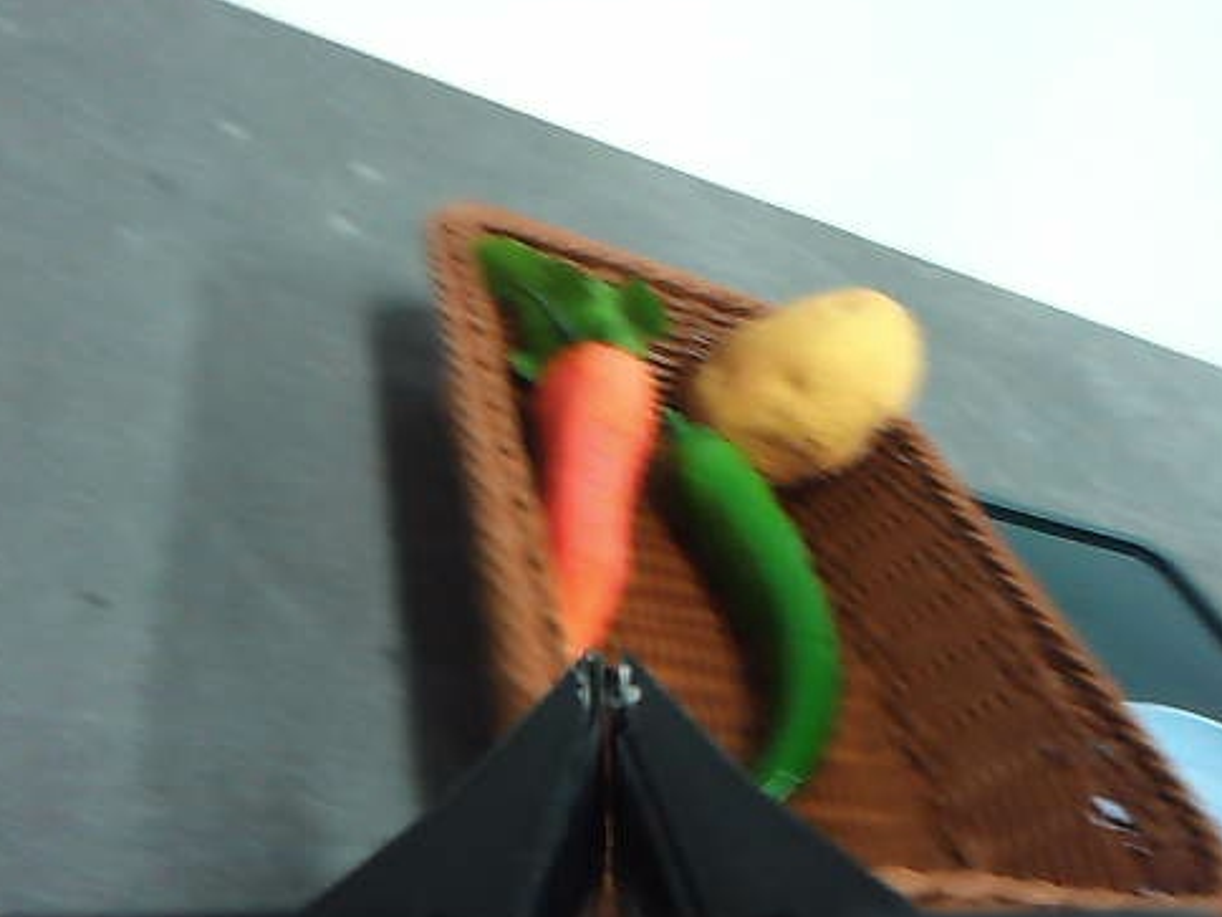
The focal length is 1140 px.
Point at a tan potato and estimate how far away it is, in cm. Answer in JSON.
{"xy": [809, 380], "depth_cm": 40.6}
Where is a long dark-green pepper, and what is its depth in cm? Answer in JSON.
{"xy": [763, 589], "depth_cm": 35.0}
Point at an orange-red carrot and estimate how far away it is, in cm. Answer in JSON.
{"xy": [594, 476], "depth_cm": 34.8}
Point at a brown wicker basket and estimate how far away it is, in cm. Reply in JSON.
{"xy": [968, 718], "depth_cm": 34.9}
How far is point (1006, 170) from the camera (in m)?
0.901
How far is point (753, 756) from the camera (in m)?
0.318
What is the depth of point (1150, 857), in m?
0.298
